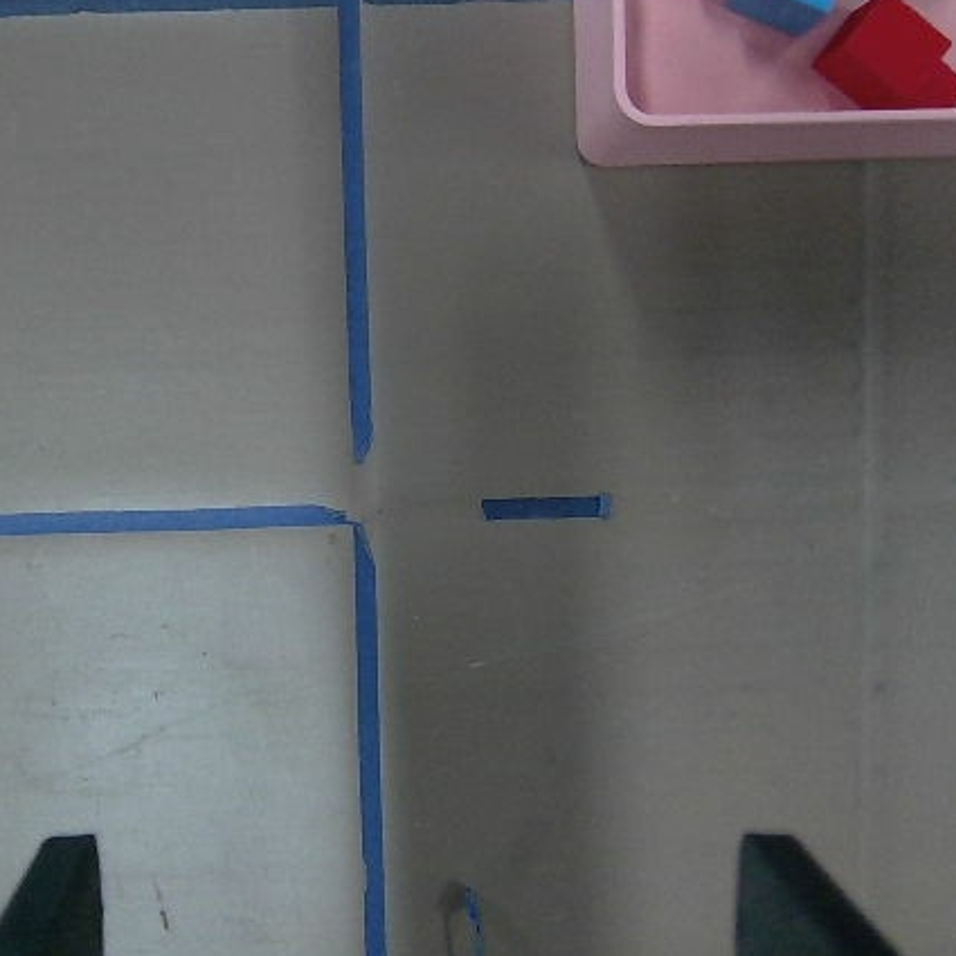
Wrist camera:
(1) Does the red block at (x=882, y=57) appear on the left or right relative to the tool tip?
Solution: Right
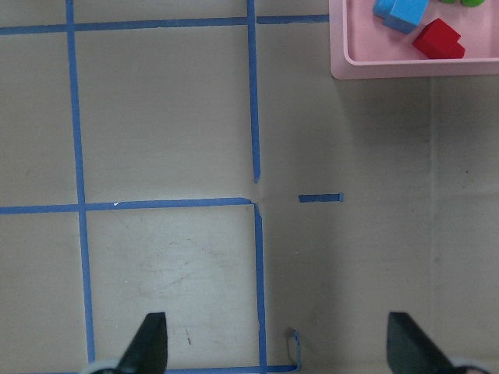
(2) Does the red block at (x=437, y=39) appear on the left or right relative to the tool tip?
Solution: Right
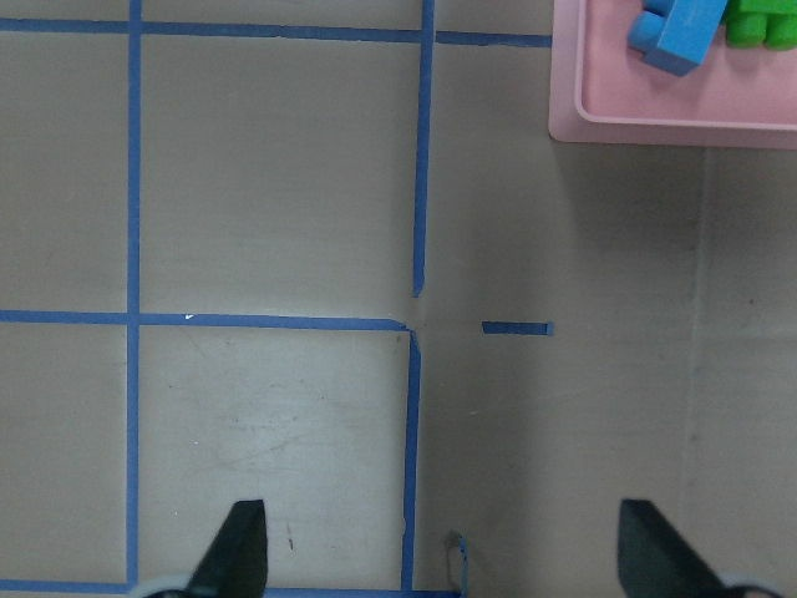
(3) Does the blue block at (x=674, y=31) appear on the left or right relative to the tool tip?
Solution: Right
